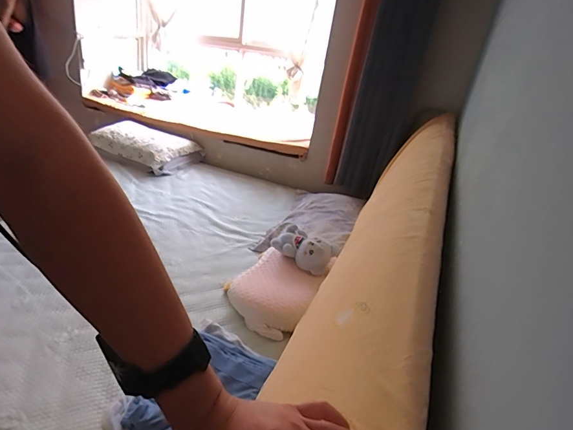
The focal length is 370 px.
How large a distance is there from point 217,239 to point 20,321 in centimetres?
90.3

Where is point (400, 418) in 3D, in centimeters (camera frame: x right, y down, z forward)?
(10.7, 19.5, 37.3)

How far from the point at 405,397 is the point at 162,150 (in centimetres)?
234.0

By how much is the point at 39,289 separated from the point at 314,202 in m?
1.402

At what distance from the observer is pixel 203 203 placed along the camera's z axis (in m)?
2.125

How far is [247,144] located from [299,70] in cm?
67.0

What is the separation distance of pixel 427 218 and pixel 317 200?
1.386 metres

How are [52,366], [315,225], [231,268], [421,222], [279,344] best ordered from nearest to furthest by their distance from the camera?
1. [421,222]
2. [52,366]
3. [279,344]
4. [231,268]
5. [315,225]

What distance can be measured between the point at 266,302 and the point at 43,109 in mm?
1094

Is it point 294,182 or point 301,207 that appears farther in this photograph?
point 294,182

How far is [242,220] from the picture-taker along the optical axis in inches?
79.82

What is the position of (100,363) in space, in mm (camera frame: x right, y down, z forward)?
(-566, 452, 1082)

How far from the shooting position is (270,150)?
2541 mm

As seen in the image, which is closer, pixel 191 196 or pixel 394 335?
pixel 394 335

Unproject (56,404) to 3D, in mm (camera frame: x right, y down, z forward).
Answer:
(-615, 507, 940)

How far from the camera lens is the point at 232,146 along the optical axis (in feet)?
8.563

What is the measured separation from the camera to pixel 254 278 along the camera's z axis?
4.747 ft

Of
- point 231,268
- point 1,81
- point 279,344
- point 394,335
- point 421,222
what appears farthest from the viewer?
point 231,268

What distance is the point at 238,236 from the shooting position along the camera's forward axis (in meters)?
1.876

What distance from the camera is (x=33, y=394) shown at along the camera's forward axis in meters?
0.950

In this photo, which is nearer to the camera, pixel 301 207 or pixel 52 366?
pixel 52 366

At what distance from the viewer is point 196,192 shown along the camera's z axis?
2.301 m

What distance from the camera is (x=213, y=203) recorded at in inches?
85.15
